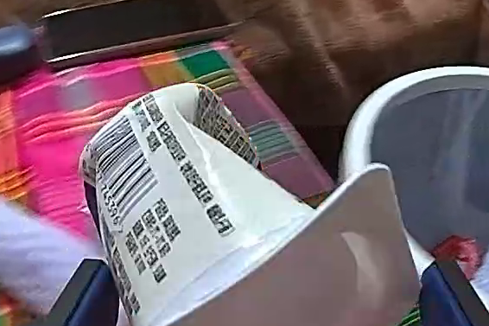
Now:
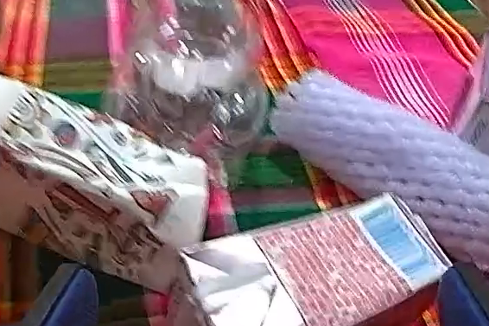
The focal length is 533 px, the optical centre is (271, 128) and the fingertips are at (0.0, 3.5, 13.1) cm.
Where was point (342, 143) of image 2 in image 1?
out of view
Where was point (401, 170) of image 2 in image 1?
[34, 280]
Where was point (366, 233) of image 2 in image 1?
out of view
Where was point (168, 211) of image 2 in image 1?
out of view
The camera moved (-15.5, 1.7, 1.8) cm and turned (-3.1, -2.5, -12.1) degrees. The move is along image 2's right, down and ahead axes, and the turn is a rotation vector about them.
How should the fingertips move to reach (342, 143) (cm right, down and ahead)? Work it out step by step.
In image 1: out of view, so can't triangulate
Estimated depth ~ 21.0 cm
Right of the camera = (x - centre x) * depth / focal length = (342 - 271) * 21.0 / 533 = 2.8 cm
Down from the camera = (y - centre y) * depth / focal length = (143 - 128) * 21.0 / 533 = 0.6 cm
Offset = (right, down, depth) - fingertips = (2.8, 0.6, 21.0) - (0.0, 3.5, 13.1) = (2.8, -2.9, 7.9) cm
Between the fingers? no
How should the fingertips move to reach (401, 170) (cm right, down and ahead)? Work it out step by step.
In image 1: (34, 280)
Lens distortion: too large to triangulate
Estimated depth ~ 20.1 cm
Right of the camera = (x - centre x) * depth / focal length = (401 - 271) * 20.1 / 533 = 4.9 cm
Down from the camera = (y - centre y) * depth / focal length = (170 - 128) * 20.1 / 533 = 1.6 cm
Offset = (right, down, depth) - fingertips = (4.9, 1.6, 20.1) - (0.0, 3.5, 13.1) = (4.9, -1.9, 7.0) cm
Between the fingers? no
